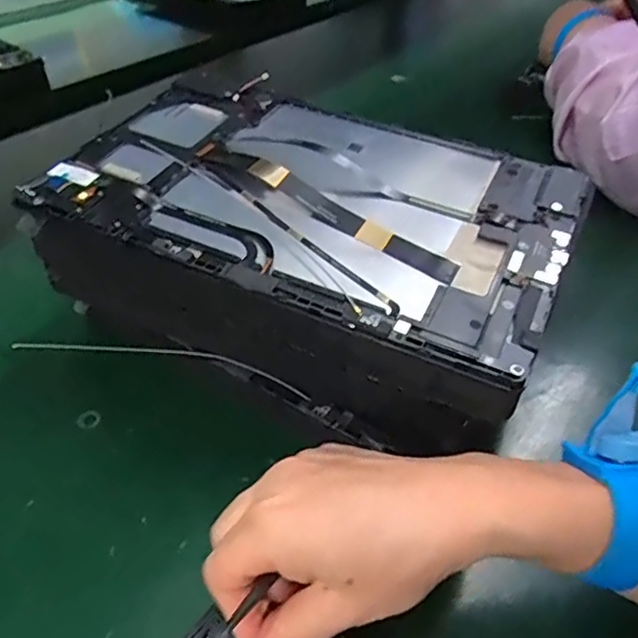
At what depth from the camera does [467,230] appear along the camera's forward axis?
279 millimetres

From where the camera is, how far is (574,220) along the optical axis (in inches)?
11.10

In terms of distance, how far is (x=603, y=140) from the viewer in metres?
0.454

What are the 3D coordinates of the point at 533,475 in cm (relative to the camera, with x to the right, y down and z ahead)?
(7.5, 5.5, 21.4)

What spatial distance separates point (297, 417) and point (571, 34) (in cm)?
47.0

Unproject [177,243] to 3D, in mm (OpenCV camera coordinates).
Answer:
(-61, -33, 265)

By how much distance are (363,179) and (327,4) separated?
5.531 ft

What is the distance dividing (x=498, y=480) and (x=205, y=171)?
198mm

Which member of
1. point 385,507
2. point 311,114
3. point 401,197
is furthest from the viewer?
point 311,114

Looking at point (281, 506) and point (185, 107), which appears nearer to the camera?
point (281, 506)

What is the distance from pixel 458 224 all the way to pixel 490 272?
3.6 centimetres

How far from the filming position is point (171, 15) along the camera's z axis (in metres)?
0.949

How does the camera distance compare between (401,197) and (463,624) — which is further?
(401,197)

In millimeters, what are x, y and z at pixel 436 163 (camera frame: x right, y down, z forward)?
(61, -81, 315)

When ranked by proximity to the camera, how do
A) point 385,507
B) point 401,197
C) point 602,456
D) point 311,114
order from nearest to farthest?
point 385,507
point 602,456
point 401,197
point 311,114

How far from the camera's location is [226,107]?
1.130 feet

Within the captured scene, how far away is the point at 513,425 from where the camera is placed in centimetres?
32.7

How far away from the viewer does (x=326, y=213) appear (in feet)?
0.933

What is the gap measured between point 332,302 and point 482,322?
0.059m

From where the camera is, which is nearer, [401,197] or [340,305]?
[340,305]

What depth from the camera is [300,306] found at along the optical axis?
0.797 feet

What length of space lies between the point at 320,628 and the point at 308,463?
54 mm

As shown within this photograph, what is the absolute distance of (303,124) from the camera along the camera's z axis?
1.128ft
